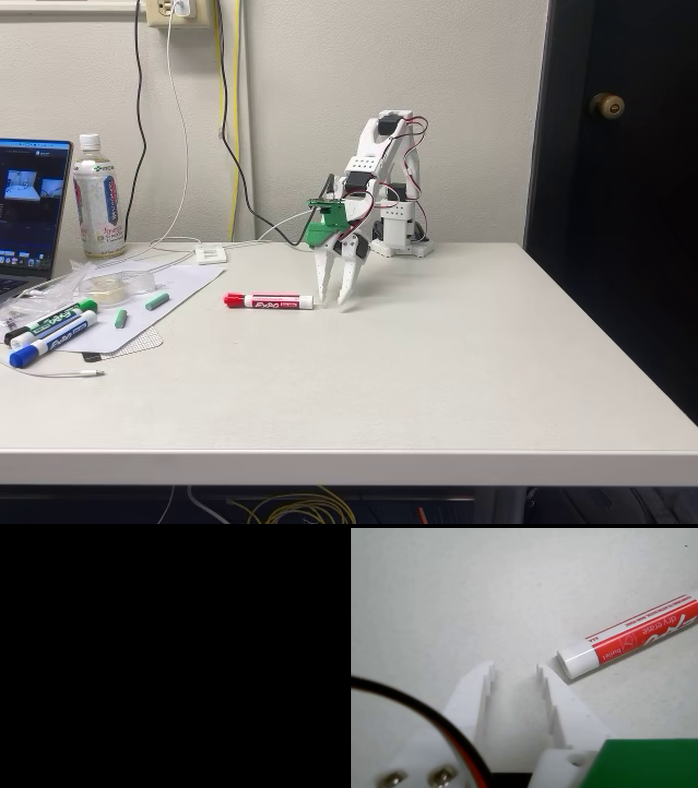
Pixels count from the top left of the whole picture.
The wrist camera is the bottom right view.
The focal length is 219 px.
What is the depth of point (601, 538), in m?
0.143
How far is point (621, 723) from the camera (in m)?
0.130
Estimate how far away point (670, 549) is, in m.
0.140
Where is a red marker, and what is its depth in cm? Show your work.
Position in the image: (642, 632)
Edges: (641, 613), (654, 641)
Apparent size = sqrt((654 - 641)^2 + (641 - 613)^2) = 31 px
True size ≈ 1.8 cm
Depth = focal length * true size / apparent size = 219 * 1.8 / 31 = 12.7 cm
